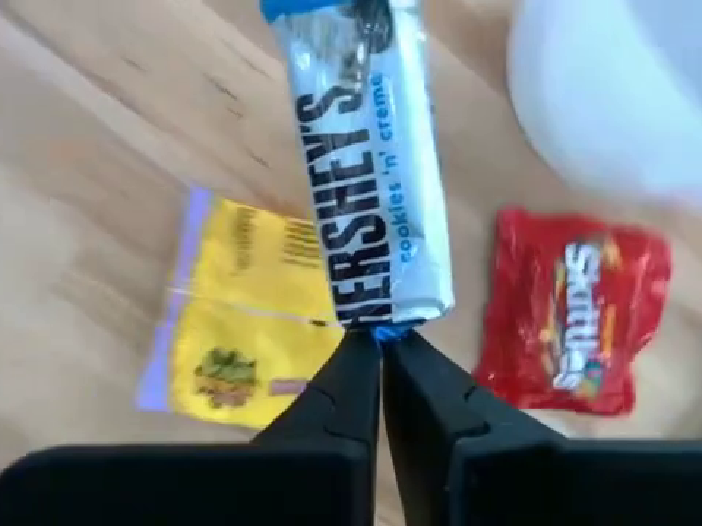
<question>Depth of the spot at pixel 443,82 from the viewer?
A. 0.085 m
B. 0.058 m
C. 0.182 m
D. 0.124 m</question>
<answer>C</answer>
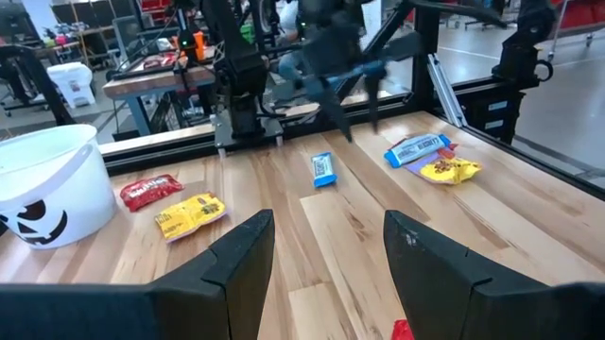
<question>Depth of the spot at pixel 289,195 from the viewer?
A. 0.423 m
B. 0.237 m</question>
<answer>A</answer>
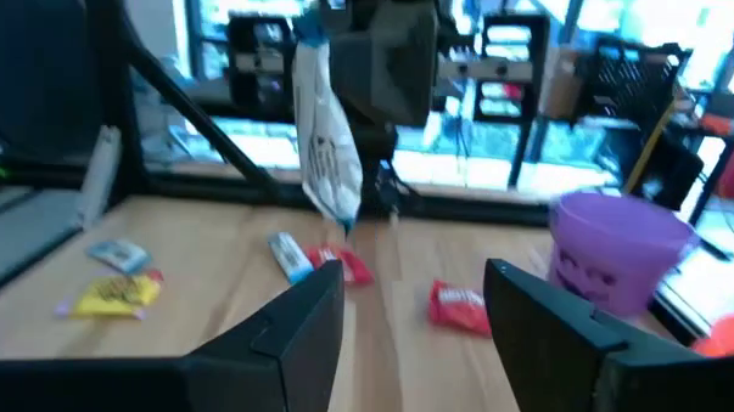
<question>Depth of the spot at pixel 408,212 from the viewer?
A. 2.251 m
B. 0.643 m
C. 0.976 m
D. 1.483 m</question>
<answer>B</answer>
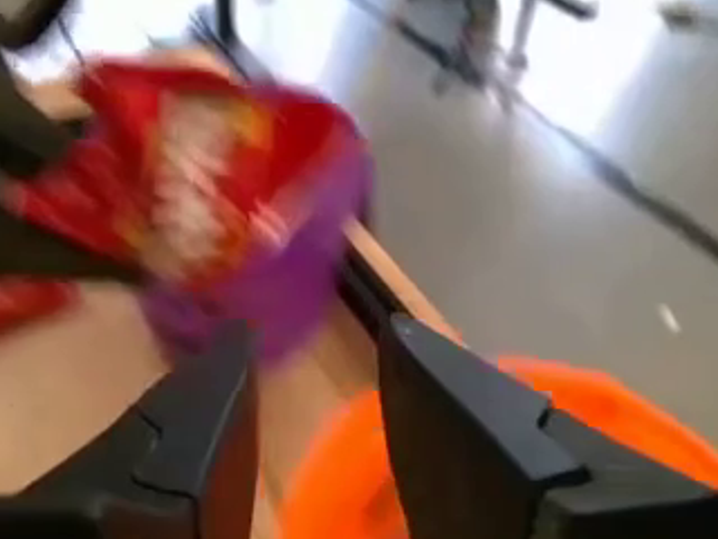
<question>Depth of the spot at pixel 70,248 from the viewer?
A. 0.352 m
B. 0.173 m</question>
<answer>B</answer>
